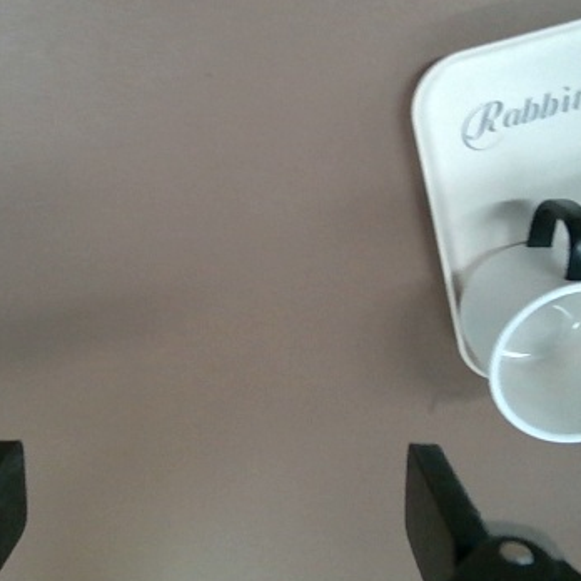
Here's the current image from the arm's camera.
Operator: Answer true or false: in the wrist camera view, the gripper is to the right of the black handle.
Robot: False
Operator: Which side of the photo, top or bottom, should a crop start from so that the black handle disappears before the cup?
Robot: Top
